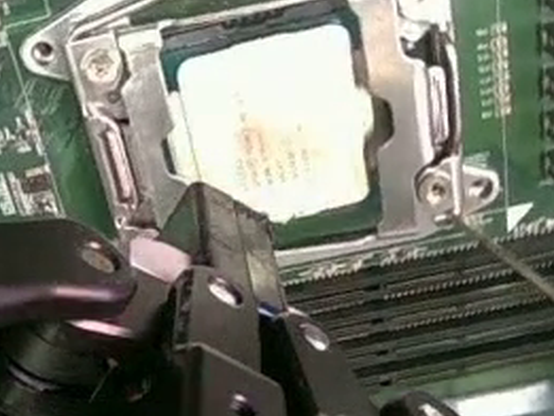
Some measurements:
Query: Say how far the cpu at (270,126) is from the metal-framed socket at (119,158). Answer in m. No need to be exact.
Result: roughly 0.04m
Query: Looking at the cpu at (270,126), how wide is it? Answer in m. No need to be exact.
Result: Somewhere near 0.05m.
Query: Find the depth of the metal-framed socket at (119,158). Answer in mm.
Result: The depth is 199mm.
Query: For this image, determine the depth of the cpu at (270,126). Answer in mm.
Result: 191mm from the camera.
